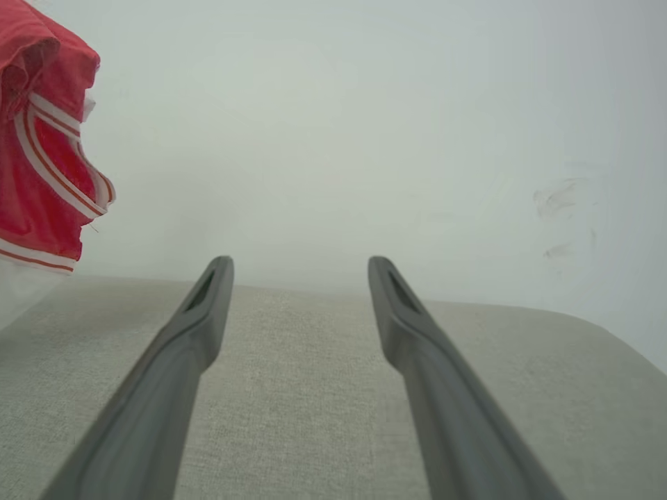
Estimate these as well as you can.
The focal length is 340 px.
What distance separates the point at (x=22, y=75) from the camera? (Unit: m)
0.212 m.
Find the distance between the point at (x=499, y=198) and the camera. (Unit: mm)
About 576 mm from the camera.
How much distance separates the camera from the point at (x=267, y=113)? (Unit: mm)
Maybe 531 mm.
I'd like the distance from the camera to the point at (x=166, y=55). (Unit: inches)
That's 19.7 in.
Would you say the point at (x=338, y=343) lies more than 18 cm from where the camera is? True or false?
True.
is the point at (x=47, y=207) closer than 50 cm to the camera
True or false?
True.
